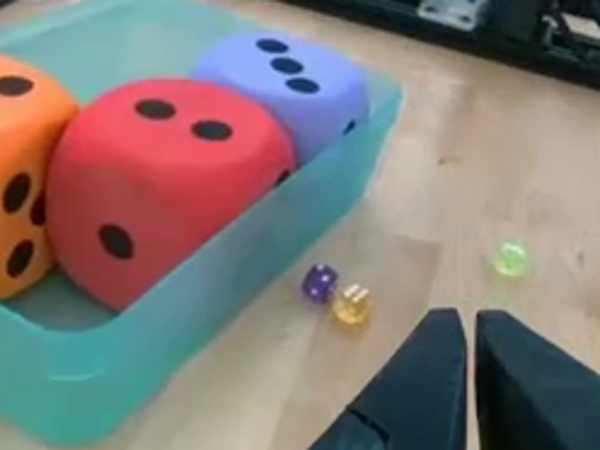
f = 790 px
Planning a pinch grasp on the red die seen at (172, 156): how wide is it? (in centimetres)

9.9

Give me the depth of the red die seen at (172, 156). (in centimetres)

30.0

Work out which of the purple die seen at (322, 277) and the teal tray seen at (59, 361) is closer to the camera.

teal tray

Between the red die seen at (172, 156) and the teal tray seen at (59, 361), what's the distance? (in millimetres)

88

